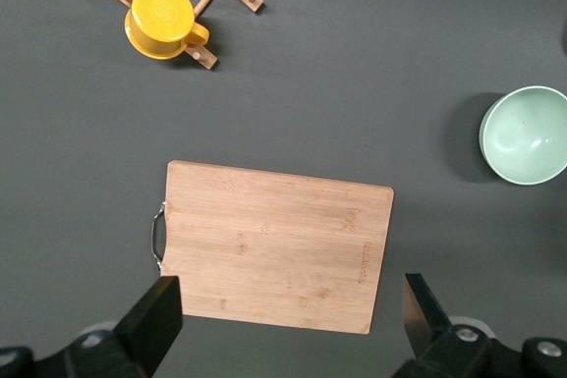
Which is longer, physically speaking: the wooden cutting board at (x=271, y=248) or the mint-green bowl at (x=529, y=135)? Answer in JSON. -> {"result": "wooden cutting board"}
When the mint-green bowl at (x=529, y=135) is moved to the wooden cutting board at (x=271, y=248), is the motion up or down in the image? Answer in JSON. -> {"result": "down"}
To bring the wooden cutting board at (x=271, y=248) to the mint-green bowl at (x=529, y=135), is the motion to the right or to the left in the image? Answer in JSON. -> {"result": "right"}
